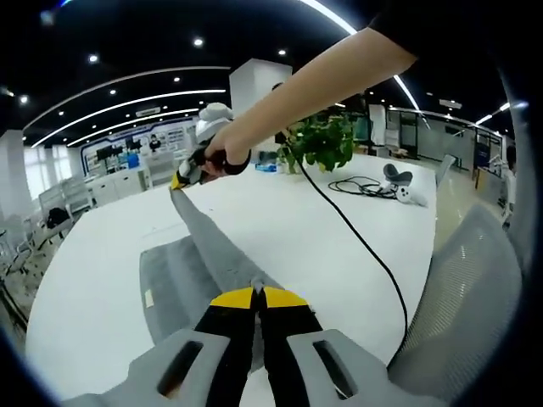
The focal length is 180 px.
Weighing the surface at 154,266 against the surface at 251,170 for camera distance, the nearer is the surface at 154,266.
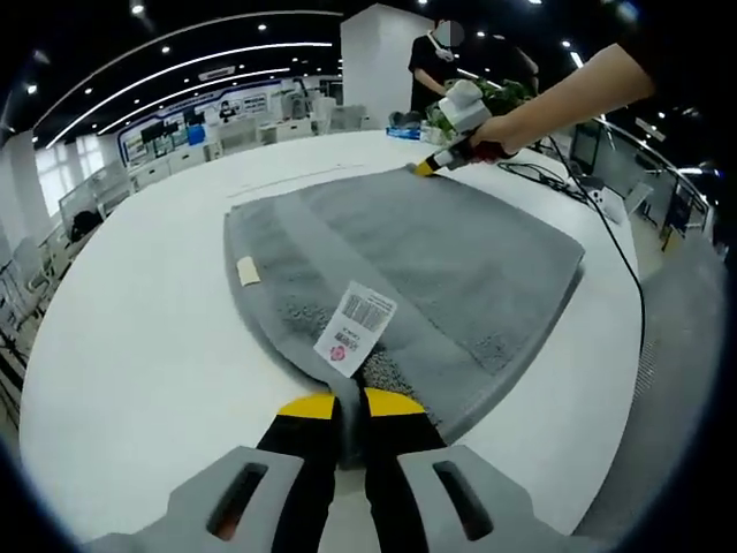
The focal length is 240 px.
Weighing the surface at 190,278 against the surface at 471,395 for camera distance, the nearer is the surface at 471,395.
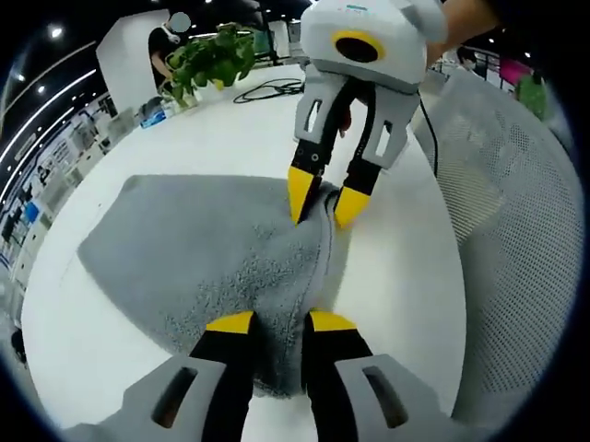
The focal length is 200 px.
Weighing the surface at 159,117 against the surface at 399,190 for camera distance, the nearer is the surface at 399,190.
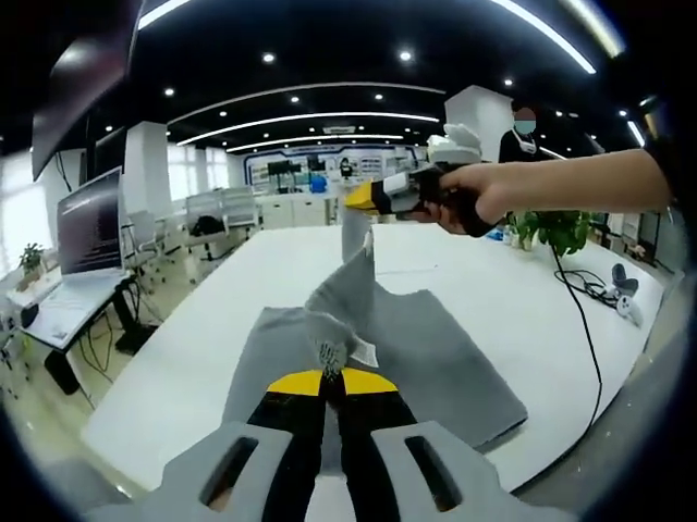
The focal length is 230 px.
Weighing the surface at 444,378 against the surface at 380,76 for camera distance, the nearer is the surface at 444,378.
